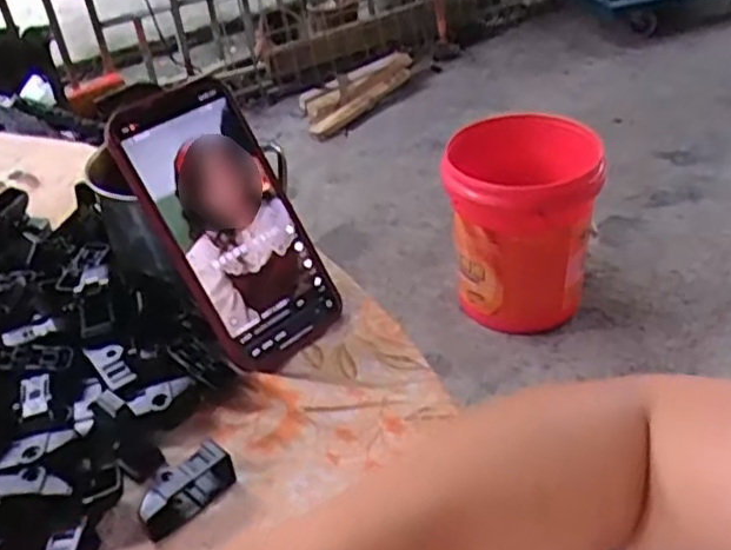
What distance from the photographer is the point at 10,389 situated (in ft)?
1.22

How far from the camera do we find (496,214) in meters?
1.17

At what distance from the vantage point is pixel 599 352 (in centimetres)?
134.9

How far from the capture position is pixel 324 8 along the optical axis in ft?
4.59

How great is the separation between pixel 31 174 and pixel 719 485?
515mm

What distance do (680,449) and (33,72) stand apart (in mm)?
1472

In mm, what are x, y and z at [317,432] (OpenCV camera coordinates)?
(-25, 82, 387)

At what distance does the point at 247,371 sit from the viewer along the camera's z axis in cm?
40.8

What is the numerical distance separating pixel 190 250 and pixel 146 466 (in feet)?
0.37

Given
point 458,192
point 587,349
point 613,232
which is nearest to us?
point 458,192

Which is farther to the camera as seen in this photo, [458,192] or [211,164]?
[458,192]

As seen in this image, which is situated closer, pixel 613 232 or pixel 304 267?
pixel 304 267

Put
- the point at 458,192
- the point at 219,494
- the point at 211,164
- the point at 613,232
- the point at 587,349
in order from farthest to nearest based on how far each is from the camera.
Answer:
the point at 613,232, the point at 587,349, the point at 458,192, the point at 211,164, the point at 219,494

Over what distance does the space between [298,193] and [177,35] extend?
0.47m

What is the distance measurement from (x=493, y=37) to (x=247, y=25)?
0.51 m

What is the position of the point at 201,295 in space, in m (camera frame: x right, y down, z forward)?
(-0.088, 0.011, 0.401)

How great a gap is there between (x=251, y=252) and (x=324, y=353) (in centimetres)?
7.0

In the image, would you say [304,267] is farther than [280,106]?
No

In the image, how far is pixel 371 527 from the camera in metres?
0.26

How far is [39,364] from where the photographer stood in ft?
1.27

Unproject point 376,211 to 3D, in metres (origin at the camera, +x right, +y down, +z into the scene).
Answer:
(0.020, -0.123, 1.449)

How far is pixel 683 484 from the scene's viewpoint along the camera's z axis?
0.31 meters

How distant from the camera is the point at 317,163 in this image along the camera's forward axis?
145.1 cm
